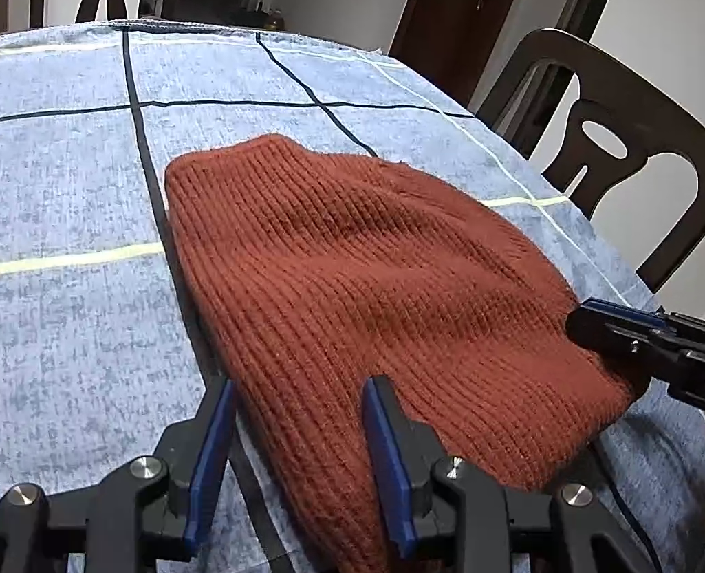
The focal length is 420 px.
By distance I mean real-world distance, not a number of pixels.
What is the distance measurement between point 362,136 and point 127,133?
0.608 ft

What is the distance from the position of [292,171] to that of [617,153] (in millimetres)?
588

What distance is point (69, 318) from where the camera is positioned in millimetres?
145

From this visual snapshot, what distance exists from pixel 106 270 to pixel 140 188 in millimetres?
65

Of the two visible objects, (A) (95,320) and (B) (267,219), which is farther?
(B) (267,219)

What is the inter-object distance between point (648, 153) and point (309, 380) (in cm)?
61.1

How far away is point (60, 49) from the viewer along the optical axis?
11.99 inches

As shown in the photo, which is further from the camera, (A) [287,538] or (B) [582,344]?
(B) [582,344]

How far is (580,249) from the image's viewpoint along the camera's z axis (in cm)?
34.1

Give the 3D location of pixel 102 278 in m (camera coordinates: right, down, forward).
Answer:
(-0.110, -0.003, 0.164)

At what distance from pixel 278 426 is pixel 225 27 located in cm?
50.4

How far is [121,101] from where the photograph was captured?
0.883ft

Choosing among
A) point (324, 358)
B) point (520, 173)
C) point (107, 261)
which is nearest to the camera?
point (324, 358)

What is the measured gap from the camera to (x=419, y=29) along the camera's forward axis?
227.7 centimetres

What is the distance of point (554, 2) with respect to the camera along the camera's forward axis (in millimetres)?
2196

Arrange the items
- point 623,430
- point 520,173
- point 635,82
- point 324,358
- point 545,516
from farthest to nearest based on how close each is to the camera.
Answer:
point 635,82, point 520,173, point 623,430, point 324,358, point 545,516

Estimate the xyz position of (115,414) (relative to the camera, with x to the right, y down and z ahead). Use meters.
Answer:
(-0.082, 0.046, 0.128)

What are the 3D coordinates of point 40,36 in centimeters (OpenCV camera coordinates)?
(-32.8, -27.5, 30.5)

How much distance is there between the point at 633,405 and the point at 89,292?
31.0 centimetres

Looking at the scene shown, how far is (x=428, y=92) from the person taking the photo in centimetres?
50.0

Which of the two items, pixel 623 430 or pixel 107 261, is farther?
pixel 623 430

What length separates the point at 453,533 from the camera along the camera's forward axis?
6.9cm

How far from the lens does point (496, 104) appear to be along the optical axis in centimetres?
64.2
